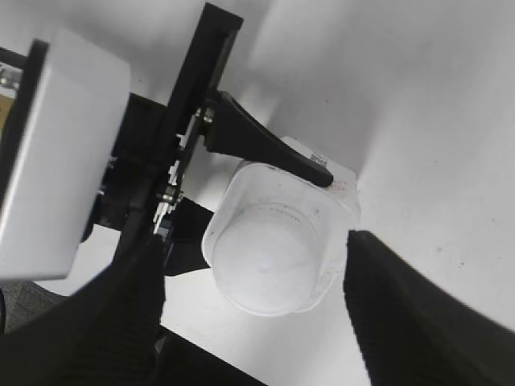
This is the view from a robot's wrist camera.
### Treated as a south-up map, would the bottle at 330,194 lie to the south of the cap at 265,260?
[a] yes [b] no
a

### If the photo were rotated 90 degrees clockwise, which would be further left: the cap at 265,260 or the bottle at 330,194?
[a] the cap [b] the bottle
a

